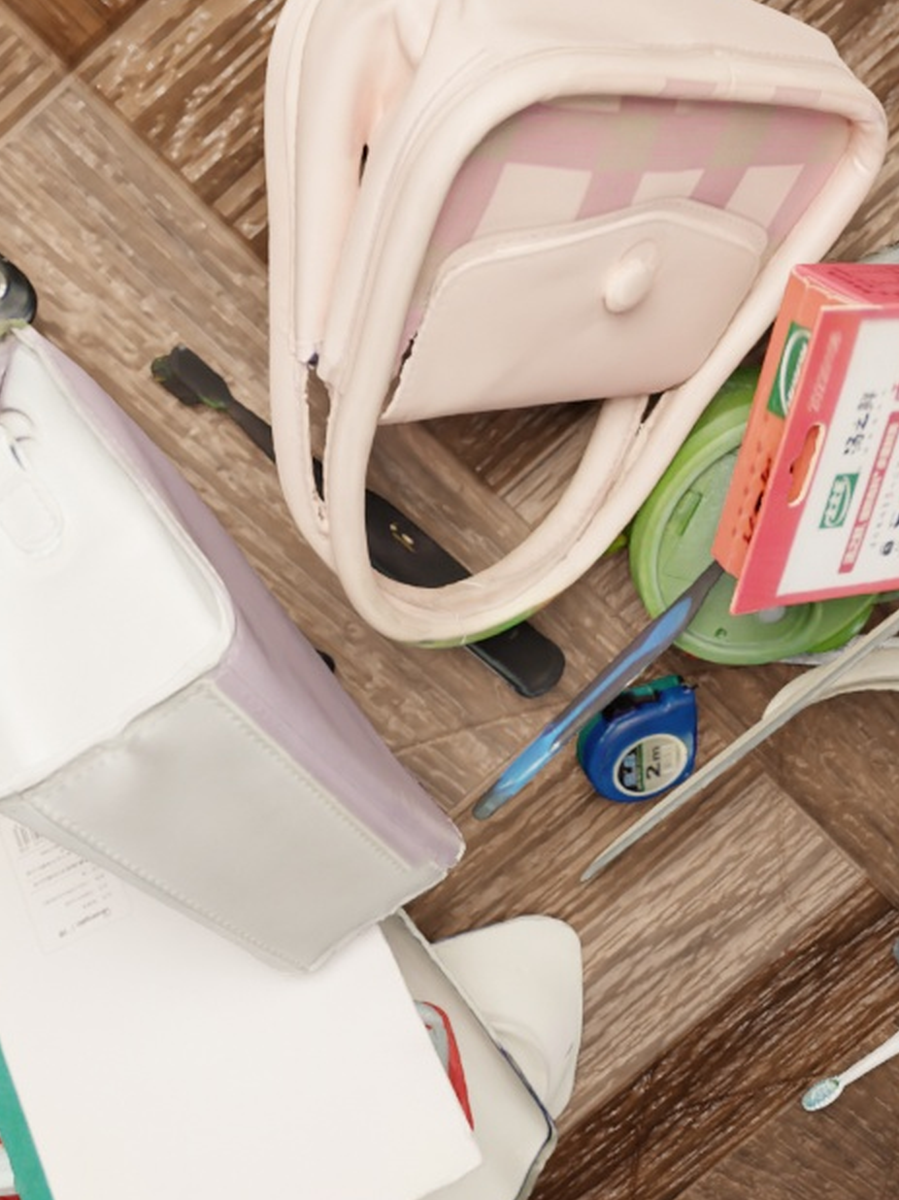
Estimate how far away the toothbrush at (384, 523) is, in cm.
66.7
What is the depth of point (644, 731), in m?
0.77
